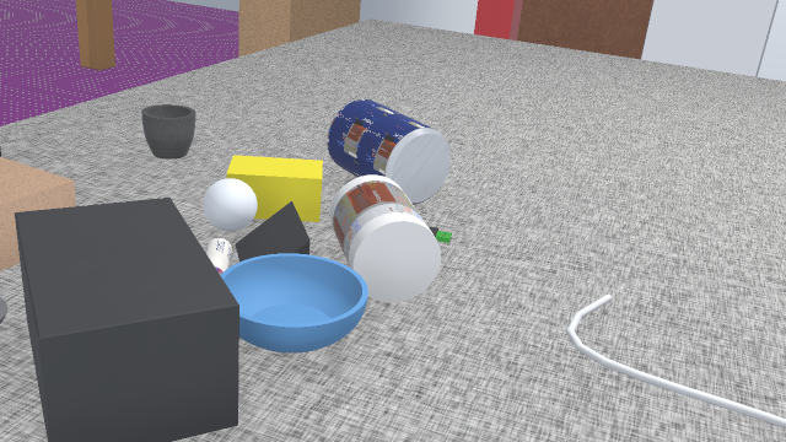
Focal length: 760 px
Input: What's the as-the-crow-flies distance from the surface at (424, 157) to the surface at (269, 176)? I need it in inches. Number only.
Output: 6
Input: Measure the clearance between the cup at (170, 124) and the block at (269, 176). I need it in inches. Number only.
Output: 4
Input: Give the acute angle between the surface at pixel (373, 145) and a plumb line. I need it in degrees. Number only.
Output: 26
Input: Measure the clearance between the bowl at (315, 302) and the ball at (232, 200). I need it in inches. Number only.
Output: 4
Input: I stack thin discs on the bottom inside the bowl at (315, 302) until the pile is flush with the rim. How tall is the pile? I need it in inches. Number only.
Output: 1
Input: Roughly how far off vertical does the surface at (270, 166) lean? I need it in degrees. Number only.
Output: 90
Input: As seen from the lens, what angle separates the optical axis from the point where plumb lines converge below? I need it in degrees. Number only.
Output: 67
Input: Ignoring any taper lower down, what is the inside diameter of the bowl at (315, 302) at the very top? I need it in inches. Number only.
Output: 3
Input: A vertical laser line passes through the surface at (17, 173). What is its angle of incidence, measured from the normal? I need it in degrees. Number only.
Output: 0
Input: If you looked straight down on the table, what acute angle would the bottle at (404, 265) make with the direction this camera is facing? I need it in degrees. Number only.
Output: 17
